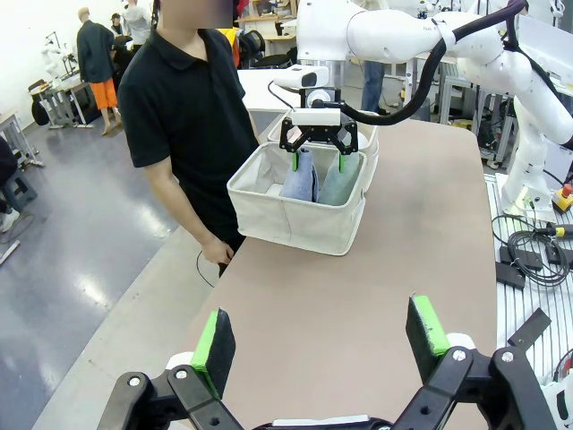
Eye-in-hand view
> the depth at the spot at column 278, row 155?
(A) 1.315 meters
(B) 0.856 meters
B
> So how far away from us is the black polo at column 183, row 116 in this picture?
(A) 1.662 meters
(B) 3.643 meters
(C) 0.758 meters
C
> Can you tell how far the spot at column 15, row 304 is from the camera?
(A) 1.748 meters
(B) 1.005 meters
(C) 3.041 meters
A
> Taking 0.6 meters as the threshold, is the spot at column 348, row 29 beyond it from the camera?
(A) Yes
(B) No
B
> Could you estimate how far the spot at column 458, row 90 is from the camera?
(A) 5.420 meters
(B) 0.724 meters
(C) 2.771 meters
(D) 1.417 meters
C
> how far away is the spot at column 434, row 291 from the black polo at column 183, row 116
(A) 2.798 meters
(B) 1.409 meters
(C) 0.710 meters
C
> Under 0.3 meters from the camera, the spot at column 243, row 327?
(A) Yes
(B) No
B
